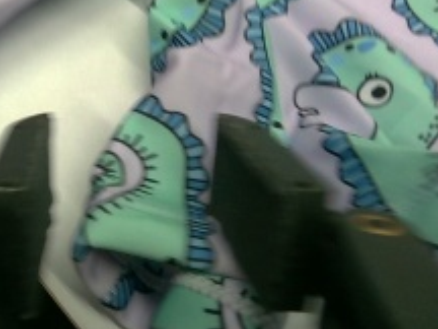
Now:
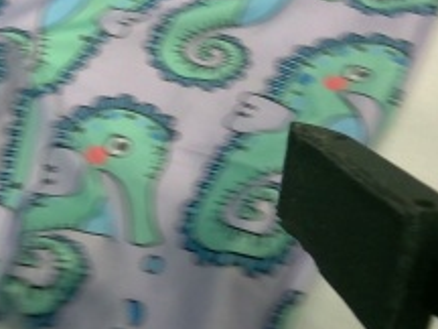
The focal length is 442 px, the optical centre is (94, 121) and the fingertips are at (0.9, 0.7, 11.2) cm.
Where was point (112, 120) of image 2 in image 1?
[369, 59]
